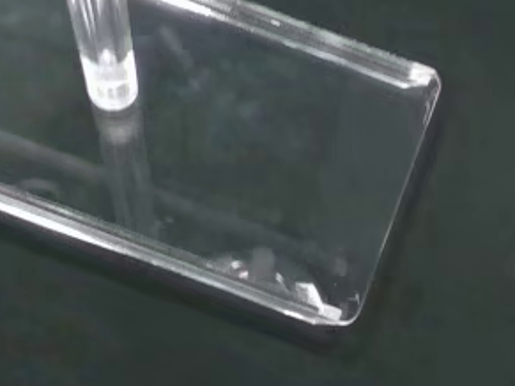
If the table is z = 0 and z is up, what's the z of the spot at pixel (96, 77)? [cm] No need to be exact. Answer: 2 centimeters.
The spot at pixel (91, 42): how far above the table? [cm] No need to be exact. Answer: 4 centimeters.
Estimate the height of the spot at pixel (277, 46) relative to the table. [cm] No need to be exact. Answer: 0 centimeters.
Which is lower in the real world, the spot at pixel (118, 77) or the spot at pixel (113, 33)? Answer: The spot at pixel (118, 77).
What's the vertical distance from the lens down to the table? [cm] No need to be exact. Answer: 32 centimeters.
